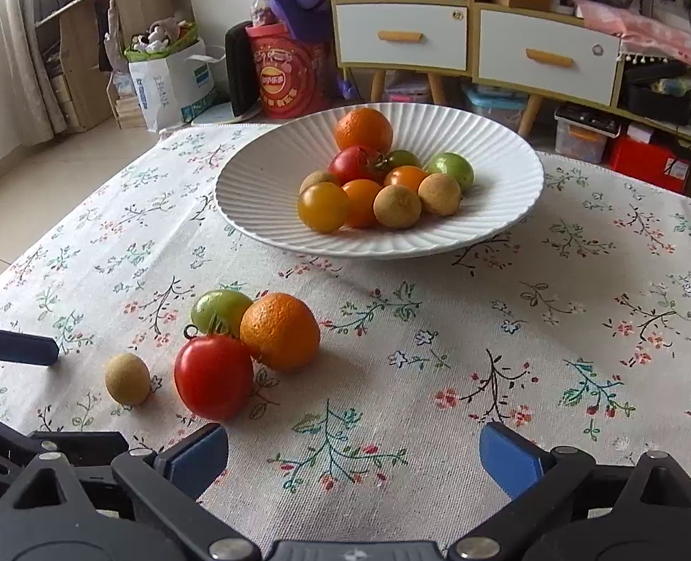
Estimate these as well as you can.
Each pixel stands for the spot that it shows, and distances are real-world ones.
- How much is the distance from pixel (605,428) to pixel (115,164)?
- 157.2 centimeters.
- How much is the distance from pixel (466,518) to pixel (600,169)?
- 31.2 centimeters.
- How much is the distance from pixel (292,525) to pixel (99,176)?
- 148.3 centimeters.
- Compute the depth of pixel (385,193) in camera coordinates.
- 22.8 centimeters.
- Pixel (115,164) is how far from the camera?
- 130.7 centimeters.
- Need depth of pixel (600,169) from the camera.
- 30.7 centimeters.
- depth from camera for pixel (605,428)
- 15.0 centimeters.
